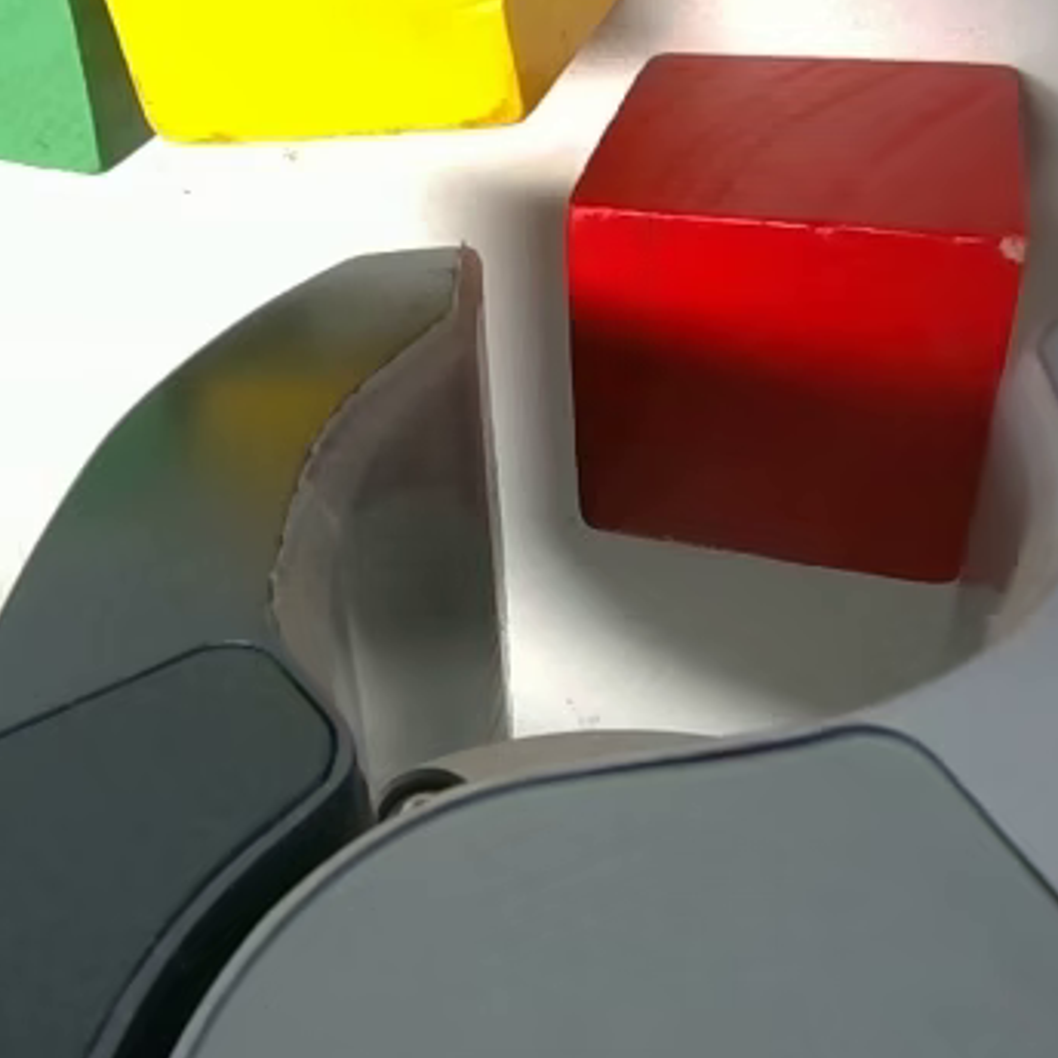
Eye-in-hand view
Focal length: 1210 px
Estimate the red cube's real width, not how big it looks in the image. Answer in cm. No need to be exact. Say it as you would aloud.

Four centimetres.

Please report the distance between the lens and the red cube. Answer in cm. No need to be exact. Say it as you would aloud.

Ten centimetres.

